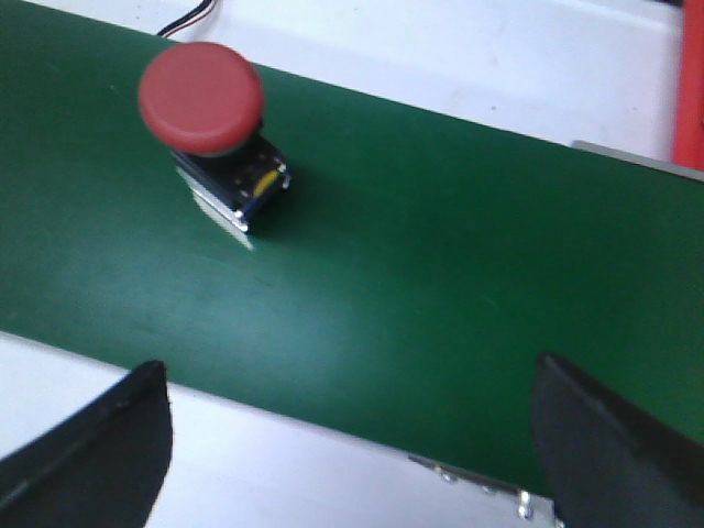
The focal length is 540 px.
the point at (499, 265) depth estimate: 235 mm
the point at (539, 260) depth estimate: 237 mm
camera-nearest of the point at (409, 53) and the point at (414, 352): the point at (414, 352)
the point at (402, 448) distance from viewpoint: 211 mm
